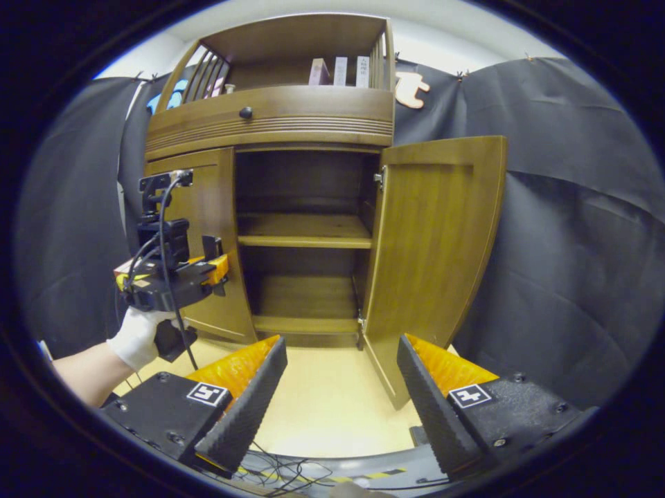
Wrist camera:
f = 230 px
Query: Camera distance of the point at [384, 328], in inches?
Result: 17.2in
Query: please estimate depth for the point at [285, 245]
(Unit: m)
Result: 0.461m
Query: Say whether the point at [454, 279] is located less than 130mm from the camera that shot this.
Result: no
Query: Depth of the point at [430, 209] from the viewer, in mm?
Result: 268mm
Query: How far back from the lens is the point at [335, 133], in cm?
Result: 37.3cm
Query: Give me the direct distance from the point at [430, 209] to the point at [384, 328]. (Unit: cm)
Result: 30.7cm
